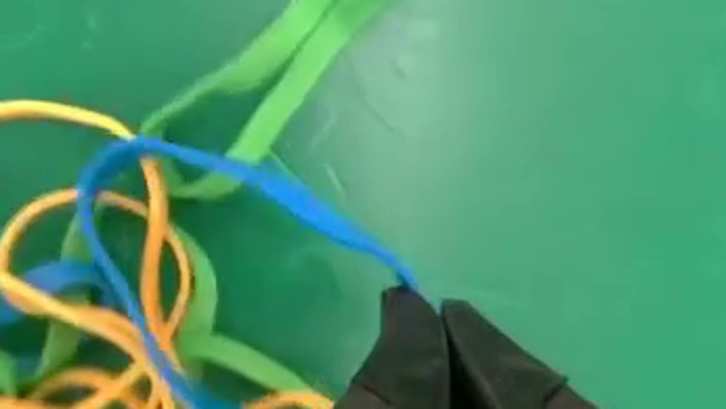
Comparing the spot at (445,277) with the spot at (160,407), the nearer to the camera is the spot at (160,407).
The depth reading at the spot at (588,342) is 15.4 centimeters.
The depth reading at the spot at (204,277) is 13.2 centimeters.
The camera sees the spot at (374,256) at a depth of 14.3 centimeters.
